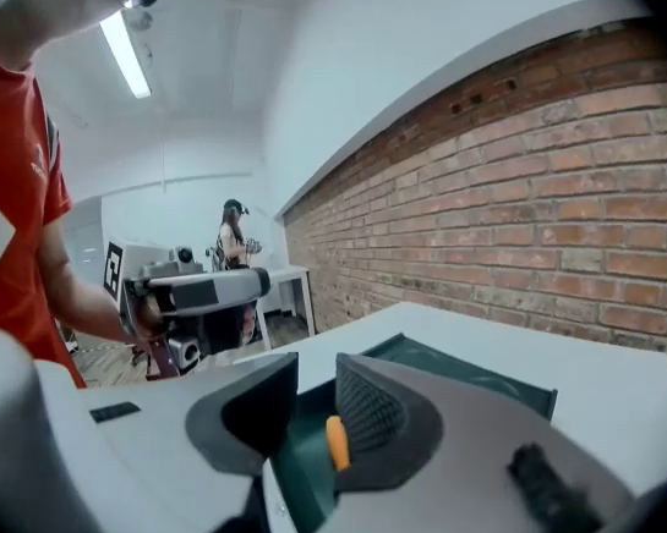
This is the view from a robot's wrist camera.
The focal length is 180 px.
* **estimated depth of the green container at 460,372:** 20.6 cm
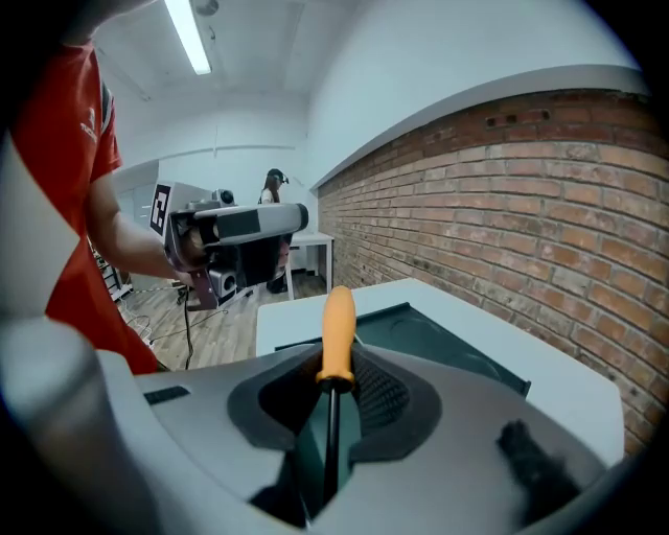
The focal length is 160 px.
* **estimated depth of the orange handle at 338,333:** 10.7 cm
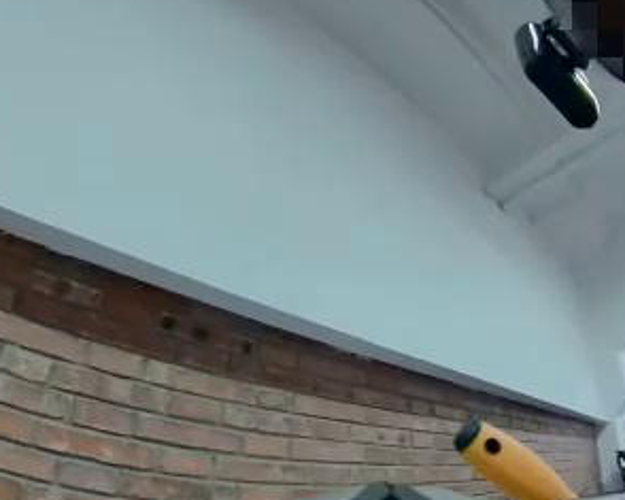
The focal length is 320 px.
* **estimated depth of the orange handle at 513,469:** 11.2 cm
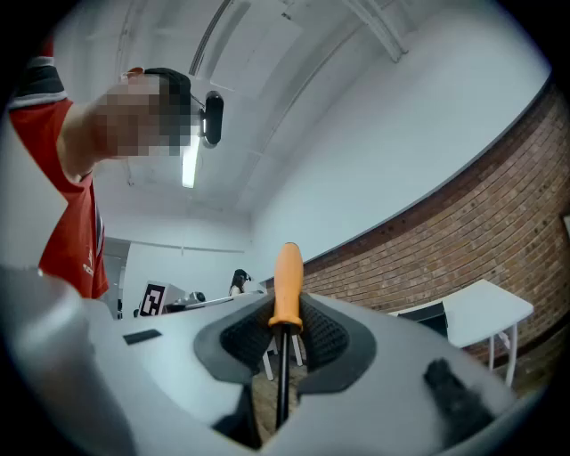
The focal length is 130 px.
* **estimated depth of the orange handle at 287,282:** 10.6 cm
